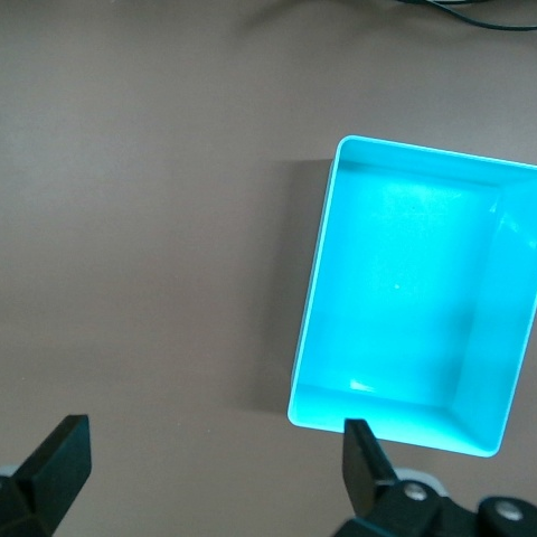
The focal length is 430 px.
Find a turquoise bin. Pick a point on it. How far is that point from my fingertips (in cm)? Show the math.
Where the fingertips would meet: at (220, 427), depth ≈ 16.4 cm
Turquoise bin: at (436, 239), depth ≈ 55.2 cm
Ahead = object depth - fingertip depth = 55.2 - 16.4 = 38.8 cm
Right of the fingertips ≈ 25.1 cm
Down from the fingertips ≈ -9.9 cm
Distance = √(ahead² + right² + down²) = √(38.8² + 25.1² + (-9.9)²) = 47.3 cm
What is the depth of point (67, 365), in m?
0.592
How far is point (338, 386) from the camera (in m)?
0.582
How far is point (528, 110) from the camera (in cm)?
52.8
